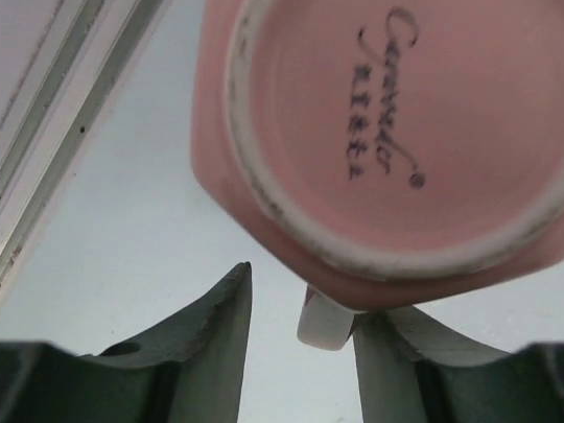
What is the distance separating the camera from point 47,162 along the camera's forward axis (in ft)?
0.614

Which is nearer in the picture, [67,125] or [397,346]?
[397,346]

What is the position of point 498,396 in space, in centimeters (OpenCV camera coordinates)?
(2.4, 2.0, 4.2)

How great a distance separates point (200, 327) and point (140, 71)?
4.75 inches

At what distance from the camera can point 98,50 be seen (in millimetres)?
172

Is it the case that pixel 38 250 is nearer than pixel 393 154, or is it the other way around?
pixel 393 154

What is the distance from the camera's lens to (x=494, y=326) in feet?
0.552

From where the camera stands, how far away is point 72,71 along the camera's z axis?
0.176 m

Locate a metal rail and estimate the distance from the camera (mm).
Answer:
(52,130), 183 mm

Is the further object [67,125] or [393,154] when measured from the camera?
[67,125]

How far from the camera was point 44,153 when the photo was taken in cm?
18.6

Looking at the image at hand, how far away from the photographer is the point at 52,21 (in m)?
0.174

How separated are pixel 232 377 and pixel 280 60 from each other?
9.2cm

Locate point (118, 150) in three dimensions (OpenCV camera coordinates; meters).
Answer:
(-0.070, -0.026, 0.179)

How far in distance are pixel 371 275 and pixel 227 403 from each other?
0.073 meters

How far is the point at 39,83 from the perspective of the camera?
18.0cm

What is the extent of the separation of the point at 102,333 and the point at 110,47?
0.131 m

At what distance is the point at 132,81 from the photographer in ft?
0.564

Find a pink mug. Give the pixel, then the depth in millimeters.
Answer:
[417,108], 53 millimeters
